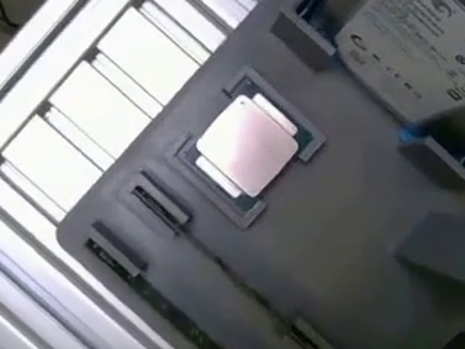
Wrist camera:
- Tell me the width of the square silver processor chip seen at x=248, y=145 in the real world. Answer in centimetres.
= 4.2
